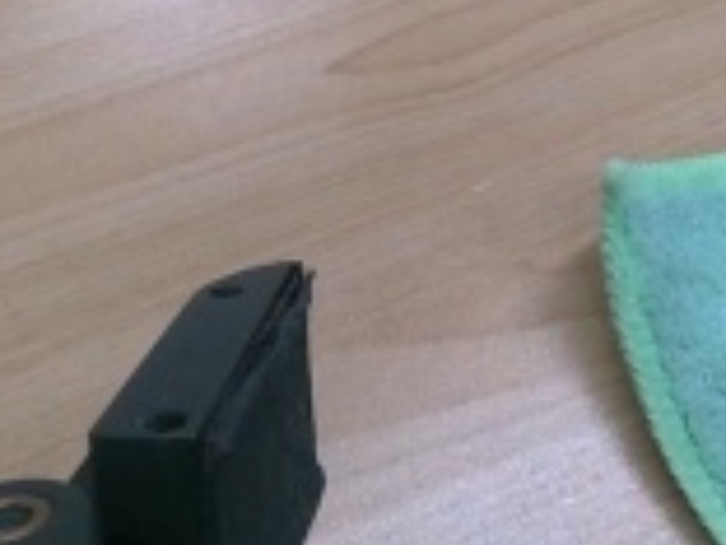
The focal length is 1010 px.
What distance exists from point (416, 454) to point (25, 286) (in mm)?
69

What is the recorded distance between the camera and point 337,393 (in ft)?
0.53

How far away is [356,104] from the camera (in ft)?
0.64

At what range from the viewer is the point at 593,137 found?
191 millimetres

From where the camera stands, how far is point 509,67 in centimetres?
20.1

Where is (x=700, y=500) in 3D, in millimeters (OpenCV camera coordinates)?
(52, 35, 149)

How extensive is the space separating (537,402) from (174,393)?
88mm

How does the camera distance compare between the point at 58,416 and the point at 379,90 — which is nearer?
the point at 58,416

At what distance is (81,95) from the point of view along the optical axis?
0.637ft

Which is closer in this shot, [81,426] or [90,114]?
[81,426]

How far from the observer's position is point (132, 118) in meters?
0.19

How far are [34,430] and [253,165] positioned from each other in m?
0.06

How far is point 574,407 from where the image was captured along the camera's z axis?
0.16 m

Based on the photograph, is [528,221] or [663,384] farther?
[528,221]

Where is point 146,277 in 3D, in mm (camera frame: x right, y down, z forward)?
(-35, 1, 173)

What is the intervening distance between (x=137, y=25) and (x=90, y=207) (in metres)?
0.04

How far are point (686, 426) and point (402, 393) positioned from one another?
46mm

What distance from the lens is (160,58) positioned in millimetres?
200

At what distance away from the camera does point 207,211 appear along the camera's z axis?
0.591 feet

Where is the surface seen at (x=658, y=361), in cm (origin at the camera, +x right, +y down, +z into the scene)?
(4.9, 1.4, 16.1)

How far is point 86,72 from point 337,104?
0.05 m
